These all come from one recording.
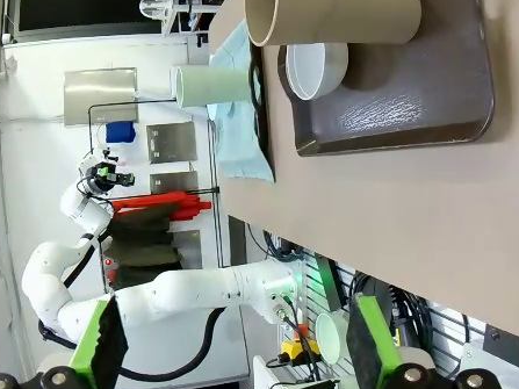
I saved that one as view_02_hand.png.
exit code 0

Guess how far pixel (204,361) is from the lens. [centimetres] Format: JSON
{"estimate_cm": 439}

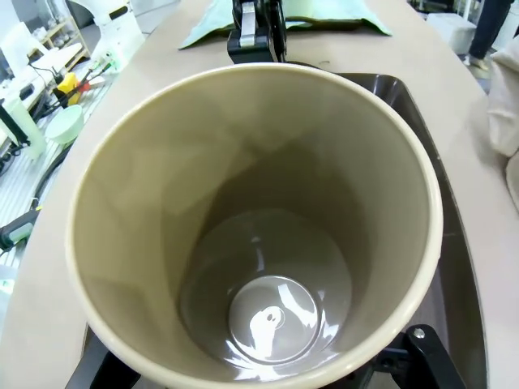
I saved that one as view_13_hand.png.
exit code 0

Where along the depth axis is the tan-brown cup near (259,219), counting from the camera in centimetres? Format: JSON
{"estimate_cm": 16}

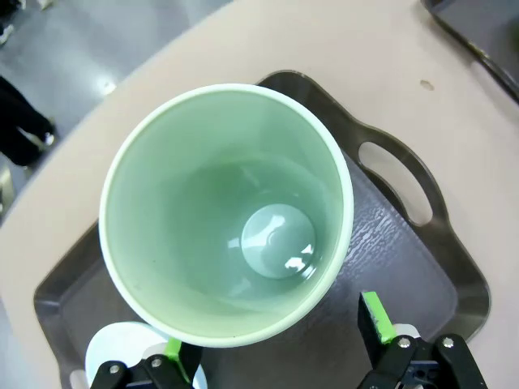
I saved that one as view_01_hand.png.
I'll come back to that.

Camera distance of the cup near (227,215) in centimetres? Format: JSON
{"estimate_cm": 17}

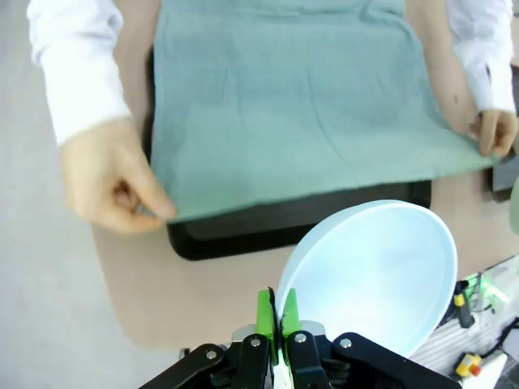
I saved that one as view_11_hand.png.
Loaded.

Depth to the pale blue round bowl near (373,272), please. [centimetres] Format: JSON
{"estimate_cm": 16}

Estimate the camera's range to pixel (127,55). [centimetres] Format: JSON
{"estimate_cm": 32}

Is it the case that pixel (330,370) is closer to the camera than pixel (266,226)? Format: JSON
{"estimate": true}

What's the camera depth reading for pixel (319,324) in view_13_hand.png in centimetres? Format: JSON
{"estimate_cm": 14}

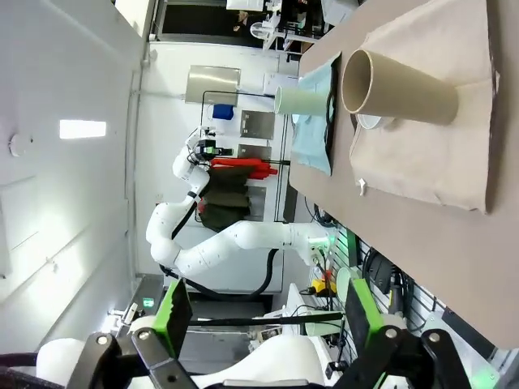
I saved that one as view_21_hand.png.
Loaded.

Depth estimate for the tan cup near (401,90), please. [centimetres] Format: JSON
{"estimate_cm": 32}

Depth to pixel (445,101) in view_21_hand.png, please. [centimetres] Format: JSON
{"estimate_cm": 34}

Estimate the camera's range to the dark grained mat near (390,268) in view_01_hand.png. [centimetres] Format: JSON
{"estimate_cm": 22}

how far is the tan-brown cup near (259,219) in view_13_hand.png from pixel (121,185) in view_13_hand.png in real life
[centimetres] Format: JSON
{"estimate_cm": 8}

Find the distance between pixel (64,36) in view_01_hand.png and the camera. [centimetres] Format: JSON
{"estimate_cm": 149}

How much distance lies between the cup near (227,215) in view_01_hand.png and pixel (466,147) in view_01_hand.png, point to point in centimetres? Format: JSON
{"estimate_cm": 25}

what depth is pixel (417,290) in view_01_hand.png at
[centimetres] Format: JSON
{"estimate_cm": 22}

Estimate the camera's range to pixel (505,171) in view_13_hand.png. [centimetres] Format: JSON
{"estimate_cm": 23}

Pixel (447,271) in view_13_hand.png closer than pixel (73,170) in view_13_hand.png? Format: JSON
{"estimate": true}

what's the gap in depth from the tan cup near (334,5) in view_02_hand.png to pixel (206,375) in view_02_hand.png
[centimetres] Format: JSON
{"estimate_cm": 403}

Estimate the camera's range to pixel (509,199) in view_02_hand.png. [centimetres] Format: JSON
{"estimate_cm": 31}

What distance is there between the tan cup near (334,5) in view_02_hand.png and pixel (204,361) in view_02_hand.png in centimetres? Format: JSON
{"estimate_cm": 458}

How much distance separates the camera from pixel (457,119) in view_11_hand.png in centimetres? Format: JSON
{"estimate_cm": 47}

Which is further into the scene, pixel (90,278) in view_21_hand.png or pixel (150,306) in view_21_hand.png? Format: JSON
{"estimate": "pixel (150,306) in view_21_hand.png"}

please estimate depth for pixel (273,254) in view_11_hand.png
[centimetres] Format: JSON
{"estimate_cm": 43}

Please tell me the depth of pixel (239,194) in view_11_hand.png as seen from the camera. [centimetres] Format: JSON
{"estimate_cm": 38}

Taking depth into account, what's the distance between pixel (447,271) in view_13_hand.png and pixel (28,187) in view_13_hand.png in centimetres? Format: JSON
{"estimate_cm": 79}

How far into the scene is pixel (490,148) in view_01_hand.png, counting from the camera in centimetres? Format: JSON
{"estimate_cm": 24}

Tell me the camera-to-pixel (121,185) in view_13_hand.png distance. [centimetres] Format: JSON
{"estimate_cm": 10}

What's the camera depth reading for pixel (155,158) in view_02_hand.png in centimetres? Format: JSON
{"estimate_cm": 432}

